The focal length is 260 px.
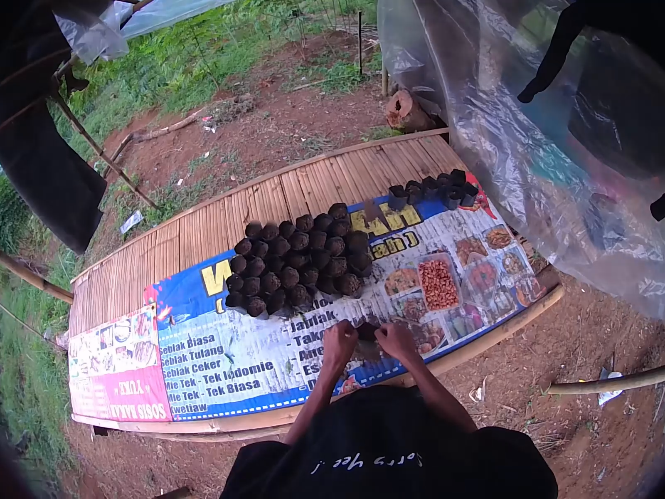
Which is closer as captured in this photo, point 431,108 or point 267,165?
point 431,108

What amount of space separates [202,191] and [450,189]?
249.3 cm

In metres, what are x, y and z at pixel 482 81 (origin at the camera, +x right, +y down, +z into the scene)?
(0.609, -0.695, 0.742)

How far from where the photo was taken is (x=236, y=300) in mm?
711

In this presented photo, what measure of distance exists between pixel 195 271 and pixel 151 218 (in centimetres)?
220.9

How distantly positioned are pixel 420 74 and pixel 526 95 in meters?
0.753

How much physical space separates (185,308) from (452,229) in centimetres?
98.8

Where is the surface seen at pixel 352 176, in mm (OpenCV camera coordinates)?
(74, -278, 944)

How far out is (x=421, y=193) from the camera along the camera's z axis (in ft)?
2.673

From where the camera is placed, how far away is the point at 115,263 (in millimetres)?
981

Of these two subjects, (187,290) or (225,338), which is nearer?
(225,338)

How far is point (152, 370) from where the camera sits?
2.349 ft

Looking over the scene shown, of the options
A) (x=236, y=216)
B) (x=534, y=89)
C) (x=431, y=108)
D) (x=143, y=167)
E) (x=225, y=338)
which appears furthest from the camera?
(x=143, y=167)

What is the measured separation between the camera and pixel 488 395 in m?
1.140

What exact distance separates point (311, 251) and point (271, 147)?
2.183m

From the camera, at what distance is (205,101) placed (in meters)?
3.910

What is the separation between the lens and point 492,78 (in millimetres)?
705

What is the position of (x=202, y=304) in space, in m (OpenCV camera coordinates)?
(-0.464, 0.194, 0.810)

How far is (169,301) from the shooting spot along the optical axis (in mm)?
827

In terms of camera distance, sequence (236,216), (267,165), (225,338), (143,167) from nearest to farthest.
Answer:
(225,338)
(236,216)
(267,165)
(143,167)

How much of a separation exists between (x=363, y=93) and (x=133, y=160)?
13.880ft

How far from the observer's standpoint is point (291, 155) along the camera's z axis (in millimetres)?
2384

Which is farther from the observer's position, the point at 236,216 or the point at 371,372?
the point at 236,216
